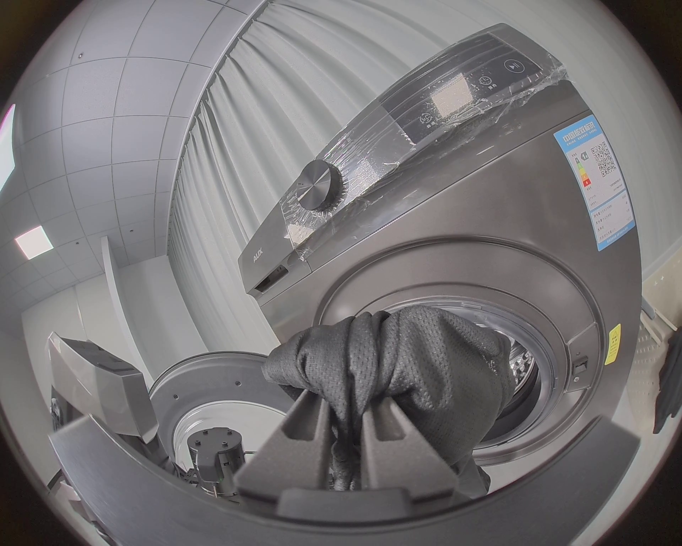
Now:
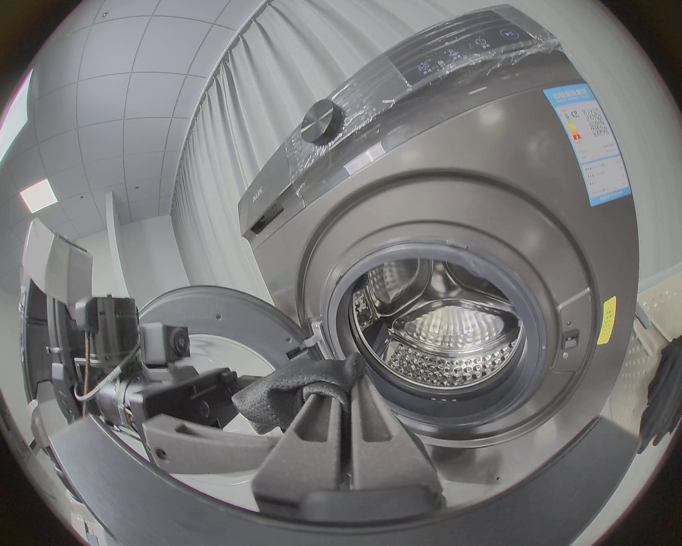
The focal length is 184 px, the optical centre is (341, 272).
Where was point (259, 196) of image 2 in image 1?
[260, 256]
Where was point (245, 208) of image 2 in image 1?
[247, 268]
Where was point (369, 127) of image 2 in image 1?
[372, 192]
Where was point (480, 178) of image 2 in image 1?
[489, 240]
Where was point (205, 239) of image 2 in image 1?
[204, 280]
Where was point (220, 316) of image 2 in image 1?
[239, 382]
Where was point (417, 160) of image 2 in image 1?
[425, 227]
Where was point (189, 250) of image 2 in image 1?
[190, 291]
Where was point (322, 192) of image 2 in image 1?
[328, 258]
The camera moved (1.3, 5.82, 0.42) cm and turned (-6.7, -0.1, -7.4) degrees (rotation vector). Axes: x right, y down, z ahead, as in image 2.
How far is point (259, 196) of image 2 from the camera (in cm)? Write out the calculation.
In image 1: (260, 256)
Lens distortion: too large to triangulate
Depth by eye ~ 31.3 cm
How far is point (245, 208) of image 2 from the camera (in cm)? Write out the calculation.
In image 1: (247, 268)
Lens distortion: too large to triangulate
Depth by eye ~ 36.0 cm
